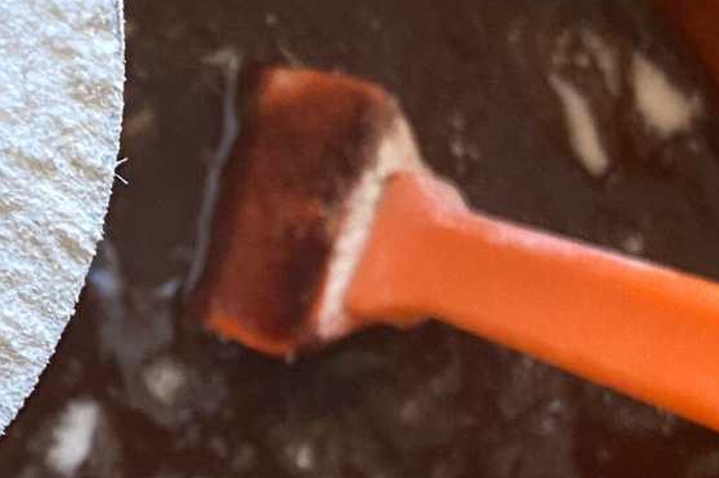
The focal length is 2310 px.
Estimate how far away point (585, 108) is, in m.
0.34
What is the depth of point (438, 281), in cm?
31.6
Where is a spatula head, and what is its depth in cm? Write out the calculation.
Location: (295, 207)
Edges: (248, 344), (339, 75)
Size in pixels = √((339 − 248)² + (344 − 75)²) = 284 px
Actual size ≈ 4.0 cm
Distance from the camera = focal length × actual size / size in pixels = 2310 × 4.0 / 284 = 32.5 cm
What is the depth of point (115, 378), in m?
0.33
